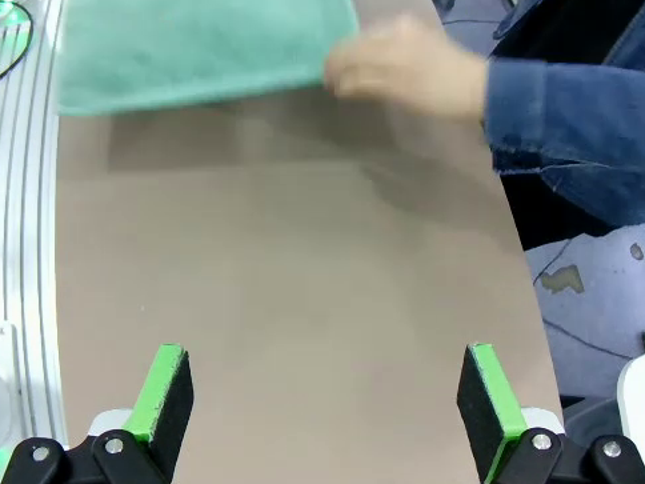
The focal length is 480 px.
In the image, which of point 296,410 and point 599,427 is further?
point 599,427

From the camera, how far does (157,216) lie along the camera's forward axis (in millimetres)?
552

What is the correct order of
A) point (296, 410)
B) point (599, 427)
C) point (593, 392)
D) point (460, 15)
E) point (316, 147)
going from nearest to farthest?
point (296, 410)
point (316, 147)
point (599, 427)
point (593, 392)
point (460, 15)

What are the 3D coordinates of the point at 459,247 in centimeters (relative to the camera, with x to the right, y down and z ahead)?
(17.9, 0.7, 61.5)

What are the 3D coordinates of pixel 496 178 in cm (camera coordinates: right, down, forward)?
(25.2, -9.1, 66.4)

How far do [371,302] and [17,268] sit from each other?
0.520 m

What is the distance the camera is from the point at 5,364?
1.864 ft

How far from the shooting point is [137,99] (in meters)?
0.469

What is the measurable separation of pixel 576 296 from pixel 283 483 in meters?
1.557

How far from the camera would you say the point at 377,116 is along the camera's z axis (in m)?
0.657

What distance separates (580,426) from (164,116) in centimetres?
116.3

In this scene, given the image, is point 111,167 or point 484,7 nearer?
point 111,167

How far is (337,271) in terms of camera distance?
22.52 inches

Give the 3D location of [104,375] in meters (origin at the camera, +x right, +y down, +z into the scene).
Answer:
(-0.238, 0.148, 0.481)

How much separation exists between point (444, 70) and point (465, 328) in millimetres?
316

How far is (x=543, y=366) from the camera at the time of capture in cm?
58.6

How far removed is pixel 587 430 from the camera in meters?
1.048

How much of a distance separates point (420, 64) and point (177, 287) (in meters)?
0.352

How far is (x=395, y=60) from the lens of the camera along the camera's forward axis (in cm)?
43.1

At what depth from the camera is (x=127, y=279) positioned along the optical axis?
0.521m

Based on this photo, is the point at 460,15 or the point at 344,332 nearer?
the point at 344,332

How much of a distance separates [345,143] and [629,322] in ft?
5.480

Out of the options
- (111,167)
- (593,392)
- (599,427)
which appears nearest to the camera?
(111,167)
